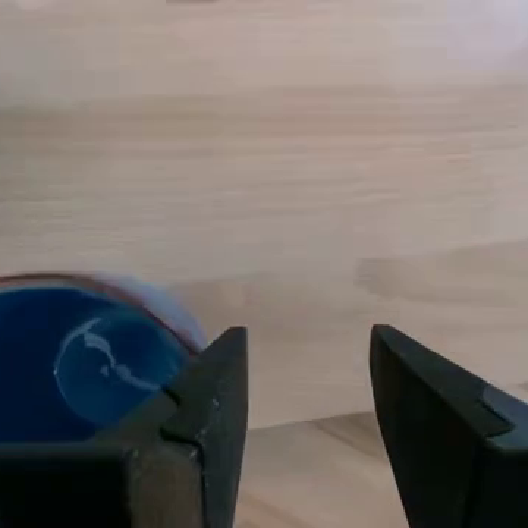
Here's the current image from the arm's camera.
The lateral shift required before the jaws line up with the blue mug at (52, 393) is 10 centimeters to the left.
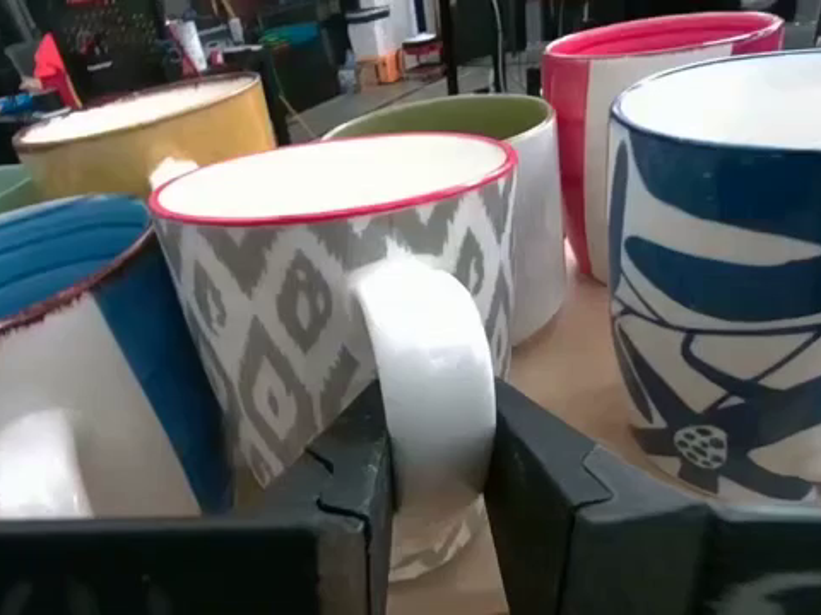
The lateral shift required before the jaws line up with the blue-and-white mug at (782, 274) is 7 centimeters to the right.
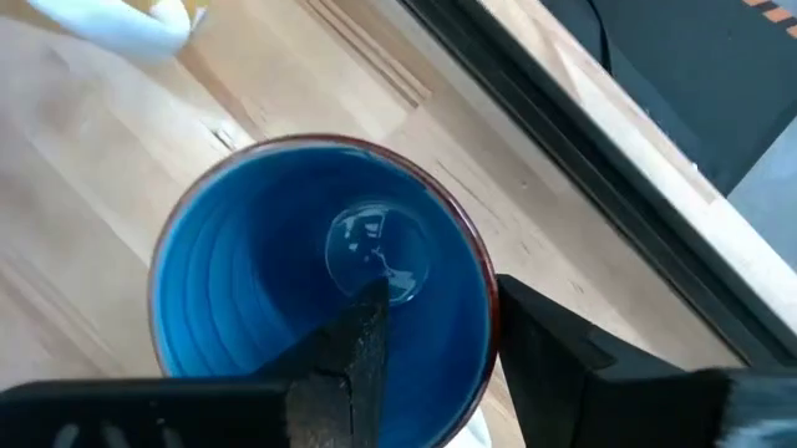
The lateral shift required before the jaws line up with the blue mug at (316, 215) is 4 centimeters to the left.
